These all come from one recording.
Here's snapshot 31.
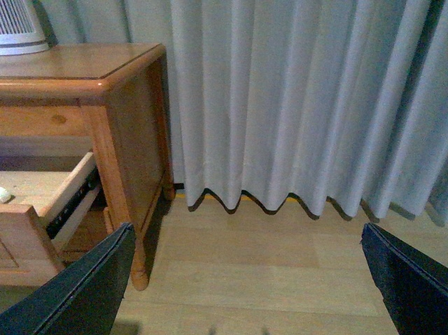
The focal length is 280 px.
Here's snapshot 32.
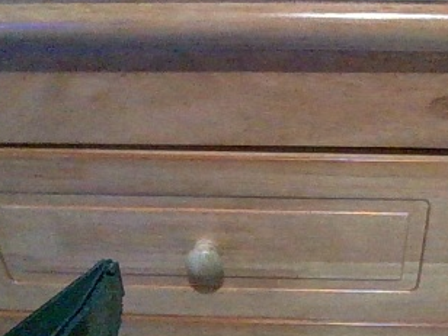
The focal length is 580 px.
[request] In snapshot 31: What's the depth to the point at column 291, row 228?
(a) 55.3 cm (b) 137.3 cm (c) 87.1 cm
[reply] c
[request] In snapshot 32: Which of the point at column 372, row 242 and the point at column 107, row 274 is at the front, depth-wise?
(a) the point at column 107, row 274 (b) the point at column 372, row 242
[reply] a
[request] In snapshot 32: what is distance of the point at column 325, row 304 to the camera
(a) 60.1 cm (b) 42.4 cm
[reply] b
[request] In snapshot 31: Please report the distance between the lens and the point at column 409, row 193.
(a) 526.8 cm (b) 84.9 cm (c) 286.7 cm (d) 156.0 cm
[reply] b
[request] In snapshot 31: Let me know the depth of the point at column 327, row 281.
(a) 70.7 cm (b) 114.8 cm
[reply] a
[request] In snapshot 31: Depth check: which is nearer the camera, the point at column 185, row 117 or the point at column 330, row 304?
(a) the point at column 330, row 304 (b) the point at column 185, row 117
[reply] a
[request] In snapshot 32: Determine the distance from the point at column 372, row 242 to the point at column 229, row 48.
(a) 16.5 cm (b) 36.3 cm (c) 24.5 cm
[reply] a
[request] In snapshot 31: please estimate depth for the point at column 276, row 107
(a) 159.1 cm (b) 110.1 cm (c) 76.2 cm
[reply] c
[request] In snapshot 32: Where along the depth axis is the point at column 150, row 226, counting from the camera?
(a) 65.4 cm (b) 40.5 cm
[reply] b
